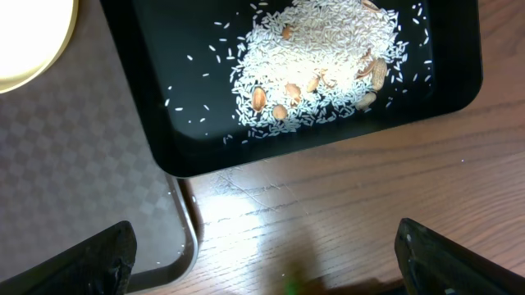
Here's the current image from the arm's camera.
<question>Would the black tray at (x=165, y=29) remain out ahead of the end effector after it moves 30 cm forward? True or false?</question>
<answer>false</answer>
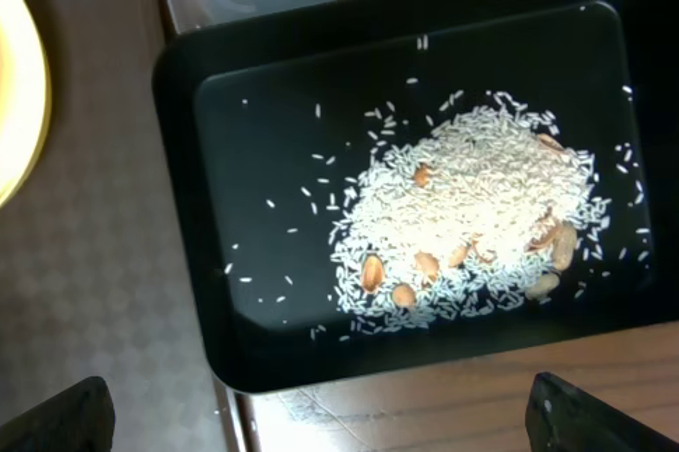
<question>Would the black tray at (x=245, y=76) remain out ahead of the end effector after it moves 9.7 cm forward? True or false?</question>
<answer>true</answer>
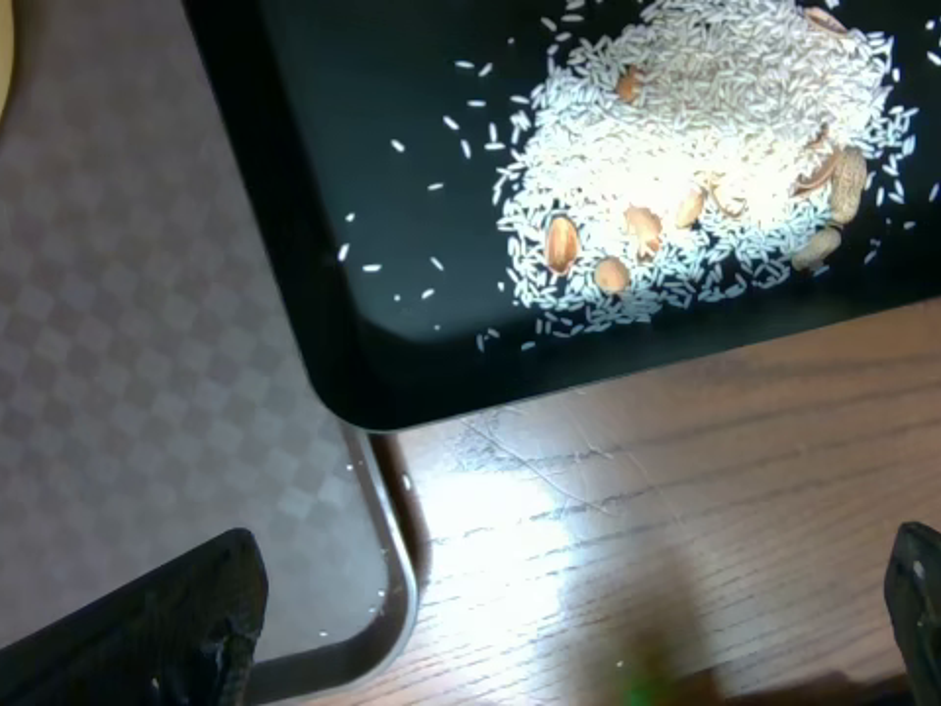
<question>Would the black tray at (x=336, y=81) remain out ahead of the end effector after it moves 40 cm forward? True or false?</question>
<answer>false</answer>
